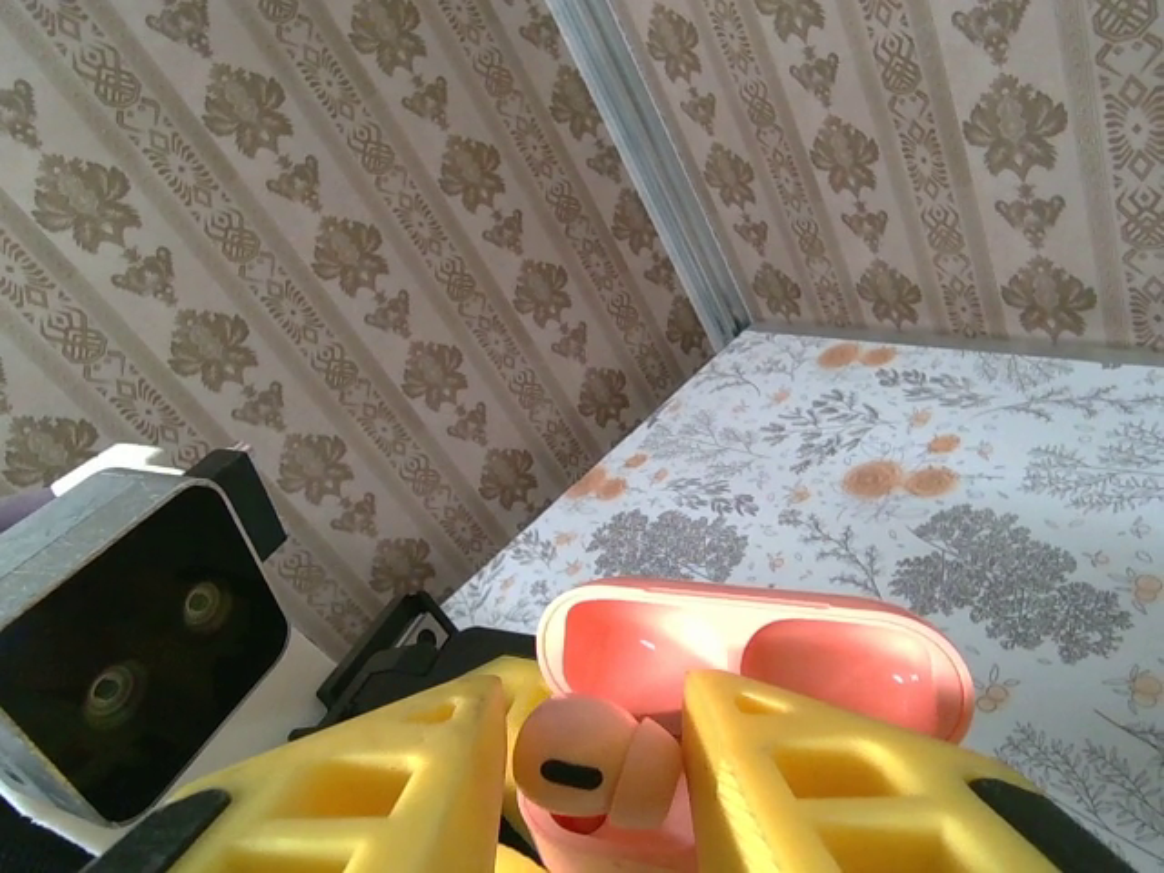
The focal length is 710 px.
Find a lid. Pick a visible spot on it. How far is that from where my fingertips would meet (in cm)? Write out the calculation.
Where the fingertips would meet: pixel (596, 706), depth ~ 9.3 cm
Lid: pixel (621, 641), depth ~ 10.8 cm
Forward = object depth - fingertip depth = 10.8 - 9.3 = 1.5 cm
Right of the fingertips ~ 0.4 cm
Down from the fingertips ~ -0.4 cm
Total distance = sqrt(forward**2 + right**2 + down**2) = sqrt(1.5**2 + 0.4**2 + (-0.4)**2) = 1.6 cm
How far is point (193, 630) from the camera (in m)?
0.114
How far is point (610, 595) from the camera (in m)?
0.106
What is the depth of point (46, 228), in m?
0.519
